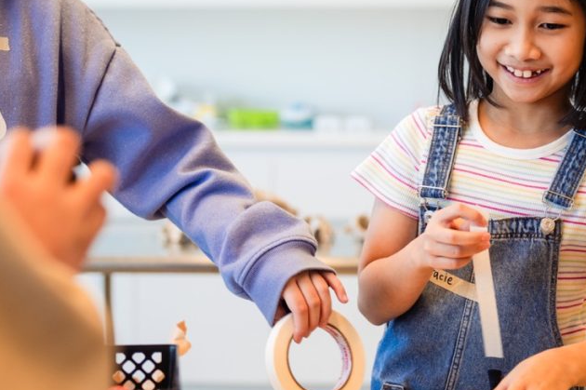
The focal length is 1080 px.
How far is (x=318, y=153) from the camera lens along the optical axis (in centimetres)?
386

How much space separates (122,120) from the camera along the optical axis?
1250 mm

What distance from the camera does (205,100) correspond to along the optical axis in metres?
4.34

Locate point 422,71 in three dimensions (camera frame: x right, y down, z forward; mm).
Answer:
(524, -499, 4335)

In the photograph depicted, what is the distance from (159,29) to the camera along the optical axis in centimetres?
440

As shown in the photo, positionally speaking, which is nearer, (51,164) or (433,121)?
(51,164)

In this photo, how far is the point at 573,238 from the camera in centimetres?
135

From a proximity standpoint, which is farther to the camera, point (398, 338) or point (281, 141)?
point (281, 141)

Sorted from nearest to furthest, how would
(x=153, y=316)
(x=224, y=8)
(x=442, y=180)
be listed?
(x=442, y=180) < (x=153, y=316) < (x=224, y=8)

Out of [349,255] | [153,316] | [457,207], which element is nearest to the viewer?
[457,207]

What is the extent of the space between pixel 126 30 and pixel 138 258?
2.51m

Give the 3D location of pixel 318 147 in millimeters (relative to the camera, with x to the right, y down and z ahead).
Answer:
(91, -169, 3850)

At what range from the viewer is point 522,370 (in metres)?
1.10

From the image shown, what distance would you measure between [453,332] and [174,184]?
397 mm

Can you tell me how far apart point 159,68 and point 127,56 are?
3132 millimetres

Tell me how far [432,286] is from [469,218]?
0.67 ft

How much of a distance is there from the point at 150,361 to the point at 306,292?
17 centimetres

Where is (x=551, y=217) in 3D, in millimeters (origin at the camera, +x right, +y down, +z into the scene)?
(326, 28, 1355)

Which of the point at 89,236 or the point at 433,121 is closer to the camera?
the point at 89,236

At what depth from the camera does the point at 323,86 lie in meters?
4.39

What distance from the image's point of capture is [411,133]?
1.45 metres

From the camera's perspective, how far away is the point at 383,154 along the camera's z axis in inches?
56.8

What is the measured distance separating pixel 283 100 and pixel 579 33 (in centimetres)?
310
